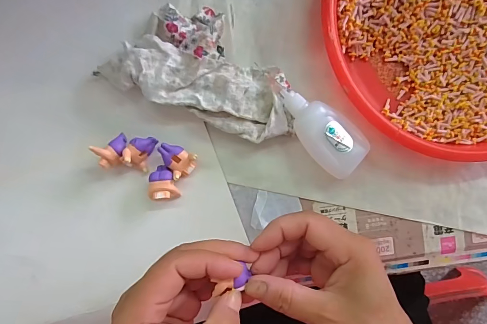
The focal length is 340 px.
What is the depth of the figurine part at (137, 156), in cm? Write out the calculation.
Opposite edges: (150, 136), (137, 169)
True size ≈ 2.9 cm
Apparent size = √((150 - 137)² + (169 - 136)²) = 35 px
Distance from the camera = focal length · true size / apparent size = 340 · 2.9 / 35 = 28.2 cm
